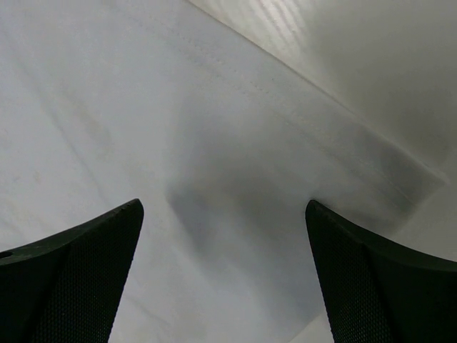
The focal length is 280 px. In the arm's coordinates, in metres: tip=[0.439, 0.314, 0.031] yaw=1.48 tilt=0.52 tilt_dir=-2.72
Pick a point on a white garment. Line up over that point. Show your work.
White garment: pixel (133, 98)
Going straight down, the gripper lands at: (230, 194)
Error right in the picture ~ -0.055 m
Error up in the picture ~ 0.051 m
Picture right, in the arm's axes = (cos(yaw), sin(yaw)) = (cos(1.48), sin(1.48)) = (0.091, 0.996)
Picture up, in the arm's axes = (-sin(yaw), cos(yaw)) = (-0.996, 0.091)
Move = error right * picture right + error up * picture up = -0.055 * (0.091, 0.996) + 0.051 * (-0.996, 0.091) = (-0.056, -0.050) m
New position = tip + move = (0.439, 0.314) + (-0.056, -0.050) = (0.383, 0.264) m
Distance to move = sqrt((-0.056)**2 + (-0.050)**2) = 0.075 m
Lined up to begin with (within 0.02 m)? 0.075 >= 0.02, so no
